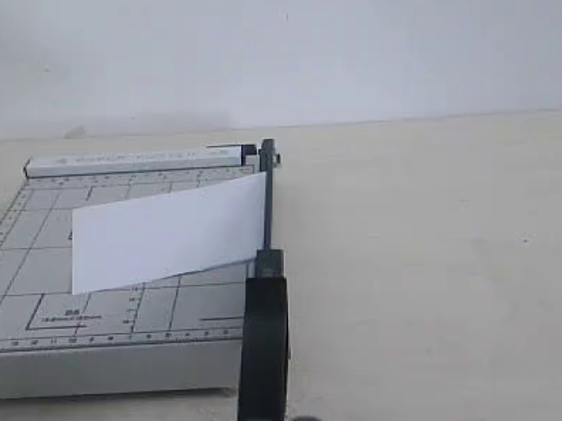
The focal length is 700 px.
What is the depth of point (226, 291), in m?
0.39
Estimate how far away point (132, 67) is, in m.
0.64
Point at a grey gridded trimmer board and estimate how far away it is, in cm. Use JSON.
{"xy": [12, 333], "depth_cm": 37.4}
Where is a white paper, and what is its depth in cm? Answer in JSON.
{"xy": [132, 241], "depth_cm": 44.4}
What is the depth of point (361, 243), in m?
0.49
